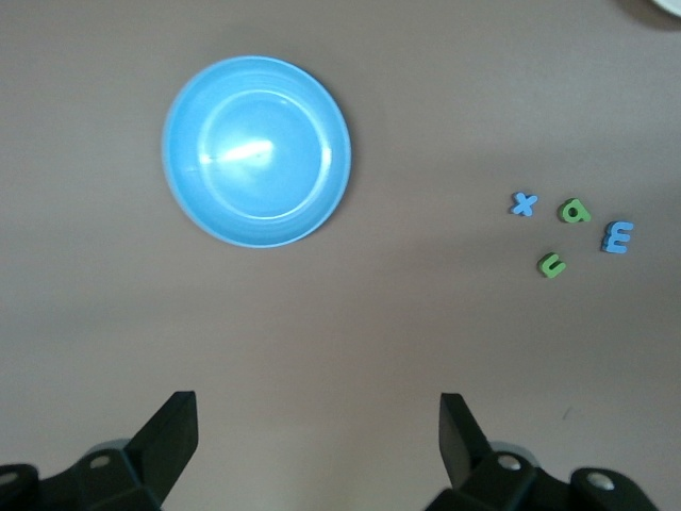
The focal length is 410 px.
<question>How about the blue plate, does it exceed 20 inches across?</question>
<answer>nope</answer>
